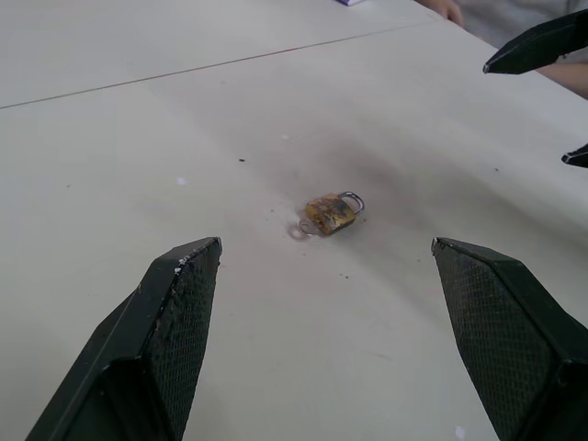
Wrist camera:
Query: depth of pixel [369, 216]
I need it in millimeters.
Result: 239 mm
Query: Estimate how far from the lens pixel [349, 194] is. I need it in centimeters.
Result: 24.7 cm
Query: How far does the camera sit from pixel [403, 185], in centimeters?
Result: 27.4 cm
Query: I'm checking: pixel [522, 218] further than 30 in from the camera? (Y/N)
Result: N
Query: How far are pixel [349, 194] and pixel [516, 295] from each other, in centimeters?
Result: 18.2 cm
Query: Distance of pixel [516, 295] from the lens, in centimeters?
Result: 6.7 cm
